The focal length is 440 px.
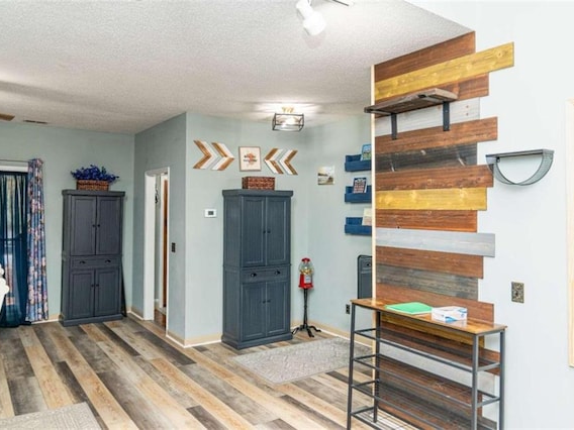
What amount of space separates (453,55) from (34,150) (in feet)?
17.7

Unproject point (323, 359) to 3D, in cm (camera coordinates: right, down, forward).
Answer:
(38, 148, 454)

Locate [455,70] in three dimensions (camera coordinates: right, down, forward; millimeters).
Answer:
(1070, -923, 2843)

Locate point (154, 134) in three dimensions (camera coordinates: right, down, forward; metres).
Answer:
(-1.77, -1.07, 5.90)

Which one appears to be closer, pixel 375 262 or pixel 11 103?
pixel 375 262

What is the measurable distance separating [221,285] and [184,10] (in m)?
3.43

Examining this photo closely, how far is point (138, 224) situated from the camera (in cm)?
641

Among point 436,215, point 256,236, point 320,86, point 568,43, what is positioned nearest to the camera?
point 568,43

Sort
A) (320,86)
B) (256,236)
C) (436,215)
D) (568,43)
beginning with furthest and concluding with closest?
1. (256,236)
2. (320,86)
3. (436,215)
4. (568,43)

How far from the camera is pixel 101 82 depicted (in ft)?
12.7

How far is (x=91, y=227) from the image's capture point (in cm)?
597

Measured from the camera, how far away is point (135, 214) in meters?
6.54

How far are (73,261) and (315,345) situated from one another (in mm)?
3366

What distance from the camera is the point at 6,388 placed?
3.72m

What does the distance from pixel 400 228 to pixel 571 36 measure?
1.51m

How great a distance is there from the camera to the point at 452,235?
112 inches

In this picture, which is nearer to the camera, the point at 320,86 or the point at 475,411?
the point at 475,411

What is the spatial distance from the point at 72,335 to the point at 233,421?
3.09 meters

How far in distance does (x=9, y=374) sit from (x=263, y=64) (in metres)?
3.57

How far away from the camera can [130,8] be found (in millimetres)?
2439

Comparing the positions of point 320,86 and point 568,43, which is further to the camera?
point 320,86

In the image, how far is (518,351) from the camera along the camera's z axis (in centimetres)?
251

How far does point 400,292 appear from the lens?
3.20 meters
